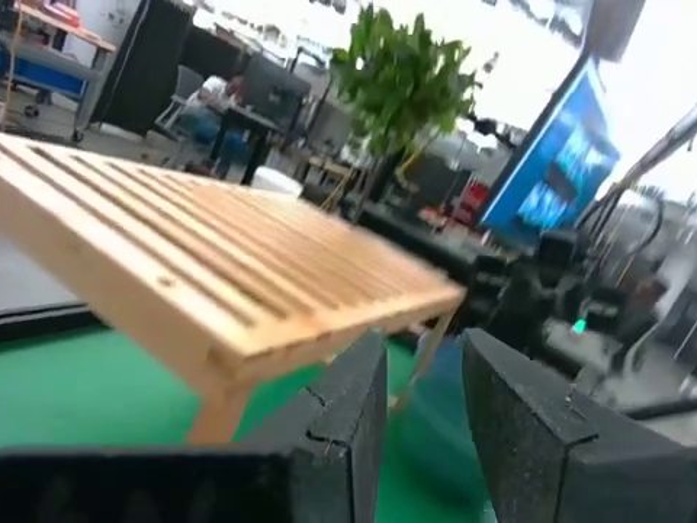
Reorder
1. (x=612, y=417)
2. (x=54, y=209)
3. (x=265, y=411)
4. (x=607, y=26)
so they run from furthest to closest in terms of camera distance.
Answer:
1. (x=607, y=26)
2. (x=265, y=411)
3. (x=54, y=209)
4. (x=612, y=417)

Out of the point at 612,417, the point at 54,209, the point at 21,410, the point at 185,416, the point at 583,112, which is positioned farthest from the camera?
the point at 583,112

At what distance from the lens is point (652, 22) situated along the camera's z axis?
10.223 ft

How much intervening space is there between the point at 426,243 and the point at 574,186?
471 millimetres

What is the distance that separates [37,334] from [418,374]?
1.222ft

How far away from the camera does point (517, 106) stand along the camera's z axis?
150.47 inches

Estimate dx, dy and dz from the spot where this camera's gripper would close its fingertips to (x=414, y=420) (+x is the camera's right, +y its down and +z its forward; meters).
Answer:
(0.045, 0.131, 0.333)

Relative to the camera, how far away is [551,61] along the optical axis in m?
3.67

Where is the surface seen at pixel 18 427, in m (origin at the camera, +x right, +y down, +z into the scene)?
(-0.219, 0.111, 0.325)

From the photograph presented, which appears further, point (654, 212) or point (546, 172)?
point (654, 212)

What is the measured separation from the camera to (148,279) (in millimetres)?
206

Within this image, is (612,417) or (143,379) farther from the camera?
(143,379)

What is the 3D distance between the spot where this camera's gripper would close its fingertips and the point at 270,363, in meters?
0.11

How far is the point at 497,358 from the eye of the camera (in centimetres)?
8.6

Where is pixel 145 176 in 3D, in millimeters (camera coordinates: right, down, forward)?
(-152, -64, 366)

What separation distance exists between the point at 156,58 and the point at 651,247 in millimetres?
4921

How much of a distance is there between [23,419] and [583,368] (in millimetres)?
1047

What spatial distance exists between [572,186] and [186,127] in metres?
4.19

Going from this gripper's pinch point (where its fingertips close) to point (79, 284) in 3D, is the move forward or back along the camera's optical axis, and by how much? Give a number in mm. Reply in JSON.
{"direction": "forward", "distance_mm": 113}

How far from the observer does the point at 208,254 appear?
267mm

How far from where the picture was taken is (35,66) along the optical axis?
369.4cm

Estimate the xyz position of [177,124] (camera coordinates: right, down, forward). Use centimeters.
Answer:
(-164.6, -133.0, 469.2)

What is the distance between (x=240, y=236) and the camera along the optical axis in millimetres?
329

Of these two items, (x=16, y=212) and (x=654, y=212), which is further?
(x=654, y=212)

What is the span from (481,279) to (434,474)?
25.5 cm

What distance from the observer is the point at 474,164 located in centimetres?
347.4

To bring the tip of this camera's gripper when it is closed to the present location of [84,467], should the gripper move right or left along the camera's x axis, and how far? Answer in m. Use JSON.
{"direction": "left", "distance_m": 0.038}
